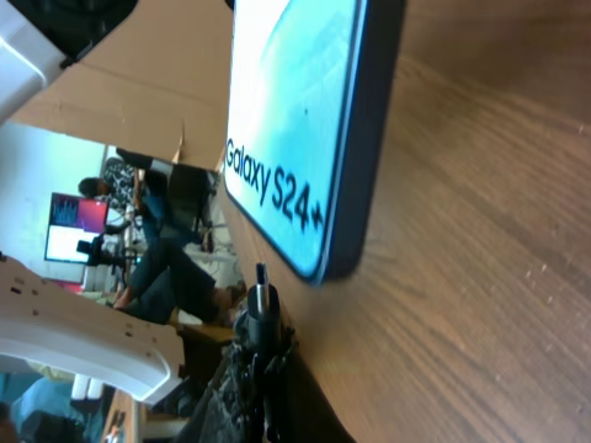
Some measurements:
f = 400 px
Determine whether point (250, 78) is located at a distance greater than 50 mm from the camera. yes
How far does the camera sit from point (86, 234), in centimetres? 251.3 cm
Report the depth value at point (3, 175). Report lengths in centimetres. 356.1 cm
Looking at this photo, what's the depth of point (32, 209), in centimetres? 366.3 cm
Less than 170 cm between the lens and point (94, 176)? no
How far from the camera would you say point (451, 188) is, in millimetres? 337 mm
